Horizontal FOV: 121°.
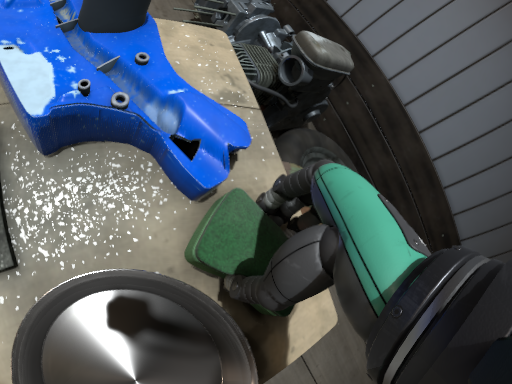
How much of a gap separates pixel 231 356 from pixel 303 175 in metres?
0.133

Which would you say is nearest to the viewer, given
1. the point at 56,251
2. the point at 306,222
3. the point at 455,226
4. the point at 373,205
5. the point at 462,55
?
the point at 373,205

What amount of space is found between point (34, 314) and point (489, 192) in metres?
0.927

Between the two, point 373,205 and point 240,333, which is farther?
point 240,333

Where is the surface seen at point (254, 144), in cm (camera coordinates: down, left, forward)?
(-5.2, 0.2, 25.9)

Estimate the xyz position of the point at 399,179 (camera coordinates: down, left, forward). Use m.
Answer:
(-0.041, -0.476, 0.704)

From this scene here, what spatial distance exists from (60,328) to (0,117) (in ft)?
0.556

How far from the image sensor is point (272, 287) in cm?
11.1

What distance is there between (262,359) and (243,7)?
752 millimetres

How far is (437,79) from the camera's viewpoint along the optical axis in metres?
0.527

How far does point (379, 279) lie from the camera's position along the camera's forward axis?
67mm

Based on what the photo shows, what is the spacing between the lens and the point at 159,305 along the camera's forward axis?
0.139 m

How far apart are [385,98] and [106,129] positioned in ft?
2.539

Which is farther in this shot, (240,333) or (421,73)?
(421,73)

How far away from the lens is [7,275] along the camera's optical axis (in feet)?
0.297

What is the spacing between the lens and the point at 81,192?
0.142 m

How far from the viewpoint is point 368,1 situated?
0.576 metres

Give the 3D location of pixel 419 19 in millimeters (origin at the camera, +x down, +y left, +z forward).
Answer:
(-534, -506, 489)

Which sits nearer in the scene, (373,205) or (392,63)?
(373,205)

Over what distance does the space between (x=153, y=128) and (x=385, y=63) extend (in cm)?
77.7

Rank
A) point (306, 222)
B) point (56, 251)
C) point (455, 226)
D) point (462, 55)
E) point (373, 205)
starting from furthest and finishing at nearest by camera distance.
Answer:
point (455, 226), point (462, 55), point (306, 222), point (56, 251), point (373, 205)

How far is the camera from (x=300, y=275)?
0.097 m

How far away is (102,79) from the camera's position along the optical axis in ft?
0.489
